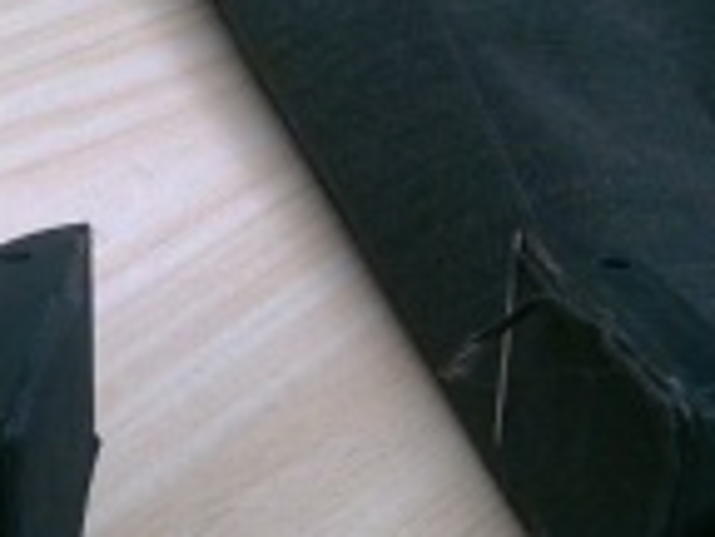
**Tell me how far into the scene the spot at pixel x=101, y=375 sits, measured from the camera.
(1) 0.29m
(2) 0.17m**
(2)

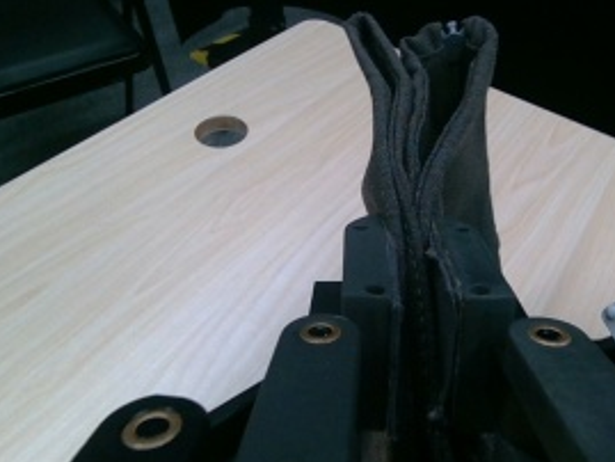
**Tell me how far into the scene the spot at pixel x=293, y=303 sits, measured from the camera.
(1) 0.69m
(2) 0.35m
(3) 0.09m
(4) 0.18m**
(2)

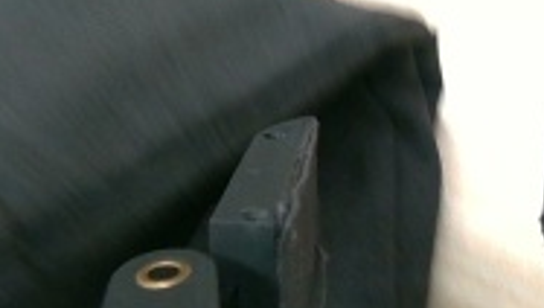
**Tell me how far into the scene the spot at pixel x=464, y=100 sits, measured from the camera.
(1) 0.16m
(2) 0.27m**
(1)

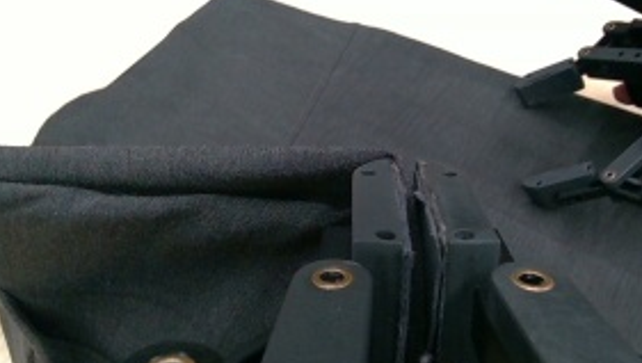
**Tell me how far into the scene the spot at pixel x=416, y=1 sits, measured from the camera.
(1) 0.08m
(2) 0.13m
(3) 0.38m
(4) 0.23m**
(3)

